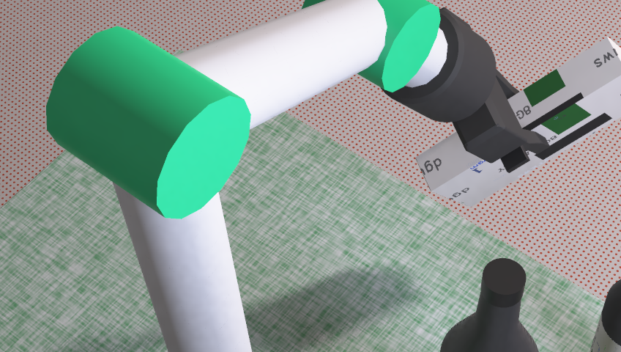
1. What distance separates pixel 547,281 from the camera? Give it in feet. Answer in a sentence.
The distance between the camera and pixel 547,281 comes out to 4.1 feet.
2. Depth to pixel 115,174, please. Give it in feet. Answer in a sentence.
Pixel 115,174 lies at roughly 1.9 feet from the camera.
3. How far away from the viewer does pixel 311,196 sit? Give it in feet. Answer in a sentence.
The camera is separated from pixel 311,196 by 4.3 feet.
4. Could you estimate how much farther pixel 389,216 is from the camera than pixel 496,95? Give it in feet. Answer in a sentence.
How much farther pixel 389,216 is than pixel 496,95 from the camera: 1.0 feet.
5. Of pixel 512,59 and pixel 201,202, which is a longer way from the camera? Answer in a sentence.
In this photo, of pixel 512,59 and pixel 201,202, the more distant one is pixel 512,59.
6. If you stretched a string from pixel 547,281 straight to pixel 115,174, how long would it be? Give it in feet. Answer in a sentence.
The distance separating pixel 547,281 and pixel 115,174 is roughly 2.4 feet.
